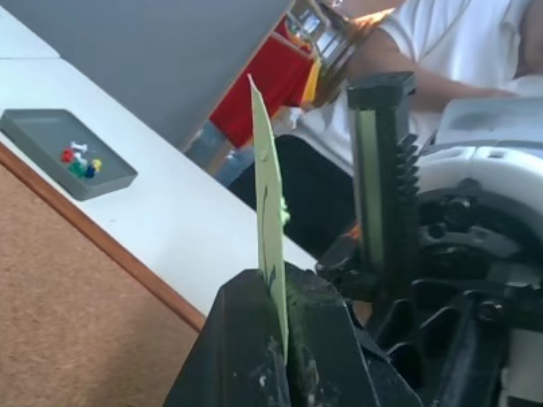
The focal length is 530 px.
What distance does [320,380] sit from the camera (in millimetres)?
60

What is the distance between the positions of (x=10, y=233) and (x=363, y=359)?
0.255 m

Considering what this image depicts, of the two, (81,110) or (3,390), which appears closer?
(3,390)

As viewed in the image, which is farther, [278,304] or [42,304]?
[42,304]

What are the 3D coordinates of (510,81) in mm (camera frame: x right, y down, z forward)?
(435, -223, 1021)

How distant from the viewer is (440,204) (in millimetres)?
136

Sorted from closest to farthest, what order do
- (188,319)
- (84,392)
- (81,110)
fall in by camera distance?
(84,392)
(188,319)
(81,110)

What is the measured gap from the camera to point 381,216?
12.6 centimetres

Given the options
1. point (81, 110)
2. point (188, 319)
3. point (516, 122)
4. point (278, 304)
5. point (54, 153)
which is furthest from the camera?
point (81, 110)

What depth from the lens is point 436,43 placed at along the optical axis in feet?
3.309

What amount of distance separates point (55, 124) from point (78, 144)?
2.7cm

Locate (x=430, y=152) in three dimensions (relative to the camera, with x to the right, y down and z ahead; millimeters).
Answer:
(45, -14, 156)

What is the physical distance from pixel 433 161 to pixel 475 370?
0.187ft

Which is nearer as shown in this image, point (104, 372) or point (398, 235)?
point (398, 235)

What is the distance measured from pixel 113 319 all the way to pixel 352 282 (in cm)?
18.3

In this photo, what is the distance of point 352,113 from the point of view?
12.5cm

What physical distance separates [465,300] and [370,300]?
21 mm

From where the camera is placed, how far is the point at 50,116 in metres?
0.437

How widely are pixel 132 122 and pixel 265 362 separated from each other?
0.576 meters

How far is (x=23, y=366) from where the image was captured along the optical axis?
207 millimetres

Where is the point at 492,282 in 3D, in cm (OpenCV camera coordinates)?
(5.0, 1.8, 12.2)

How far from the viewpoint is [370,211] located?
0.416 ft

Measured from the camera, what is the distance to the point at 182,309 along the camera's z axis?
0.325 meters
